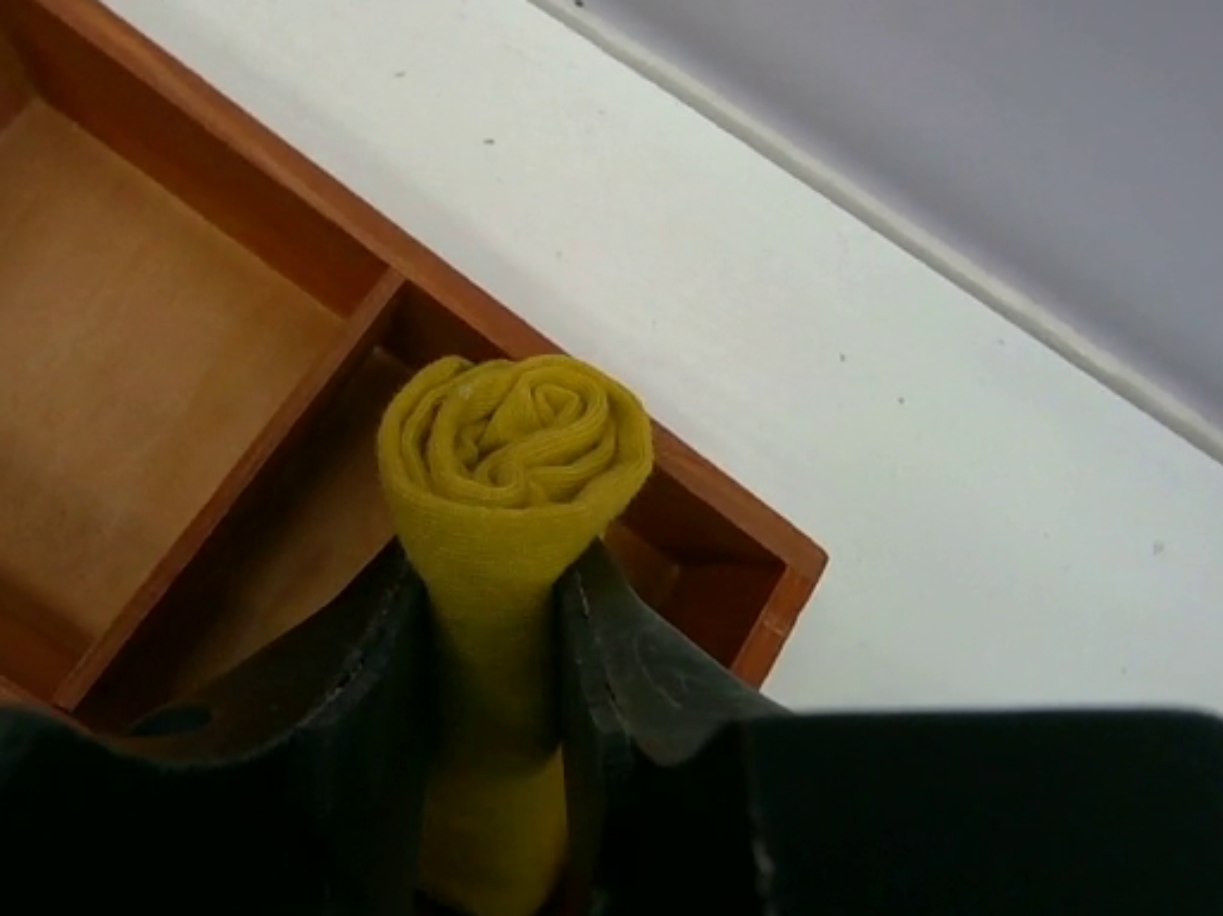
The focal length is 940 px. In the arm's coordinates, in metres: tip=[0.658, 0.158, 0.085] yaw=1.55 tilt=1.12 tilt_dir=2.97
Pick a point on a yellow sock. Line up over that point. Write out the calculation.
Yellow sock: at (512, 460)
Going straight down, the gripper lands at: (497, 540)
Error right in the picture ~ -0.007 m
Error up in the picture ~ 0.006 m
Picture right, in the arm's axes = (cos(yaw), sin(yaw)) = (cos(1.55), sin(1.55)) = (0.021, 1.000)
Picture up, in the arm's axes = (-sin(yaw), cos(yaw)) = (-1.000, 0.021)
Move = error right * picture right + error up * picture up = -0.007 * (0.021, 1.000) + 0.006 * (-1.000, 0.021) = (-0.006, -0.007) m
Goal = tip + move = (0.658, 0.158) + (-0.006, -0.007) = (0.652, 0.151) m
Distance to move = sqrt((-0.006)**2 + (-0.007)**2) = 0.009 m
Already lined up (within 0.02 m)? 0.009 < 0.02, so yes
